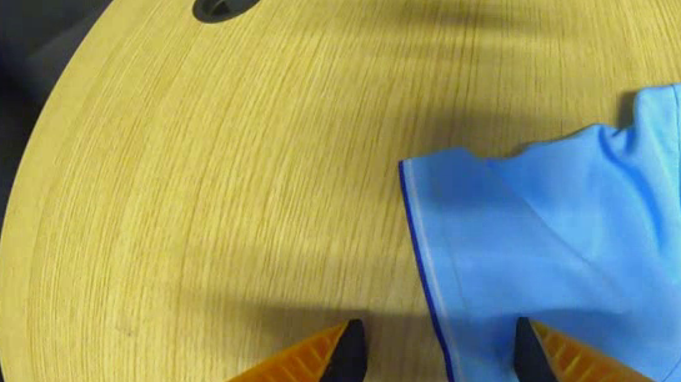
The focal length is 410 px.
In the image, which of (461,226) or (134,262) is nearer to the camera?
(461,226)

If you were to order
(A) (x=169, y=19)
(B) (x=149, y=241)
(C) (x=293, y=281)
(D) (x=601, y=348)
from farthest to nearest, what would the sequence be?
(A) (x=169, y=19)
(B) (x=149, y=241)
(C) (x=293, y=281)
(D) (x=601, y=348)

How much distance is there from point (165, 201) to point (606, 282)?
211 millimetres

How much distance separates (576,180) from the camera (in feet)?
0.480

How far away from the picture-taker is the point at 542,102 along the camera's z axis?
6.46 inches

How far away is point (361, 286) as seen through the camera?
0.158m

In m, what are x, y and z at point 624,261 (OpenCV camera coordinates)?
(0.113, 0.035, 0.130)

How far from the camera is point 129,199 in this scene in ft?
0.665

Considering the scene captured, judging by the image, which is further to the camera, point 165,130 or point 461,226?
point 165,130

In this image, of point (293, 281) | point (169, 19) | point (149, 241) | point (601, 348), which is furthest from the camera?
point (169, 19)

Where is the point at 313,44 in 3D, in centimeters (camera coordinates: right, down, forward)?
(-1.9, -9.0, 20.7)

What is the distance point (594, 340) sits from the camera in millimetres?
124

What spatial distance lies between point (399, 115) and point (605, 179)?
9.9 cm

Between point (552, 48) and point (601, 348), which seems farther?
point (552, 48)

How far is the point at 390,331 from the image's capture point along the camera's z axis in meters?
0.150

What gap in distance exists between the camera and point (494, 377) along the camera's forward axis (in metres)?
0.129

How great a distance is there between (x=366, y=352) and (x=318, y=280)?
0.039 meters

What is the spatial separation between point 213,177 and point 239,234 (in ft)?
0.119

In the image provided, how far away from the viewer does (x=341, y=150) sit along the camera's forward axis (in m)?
0.181

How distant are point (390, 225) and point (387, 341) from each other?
0.054 meters

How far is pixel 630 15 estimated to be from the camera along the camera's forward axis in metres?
0.167

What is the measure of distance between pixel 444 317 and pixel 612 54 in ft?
0.568

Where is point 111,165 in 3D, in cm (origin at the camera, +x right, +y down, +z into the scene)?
(-14.1, -1.6, 21.4)
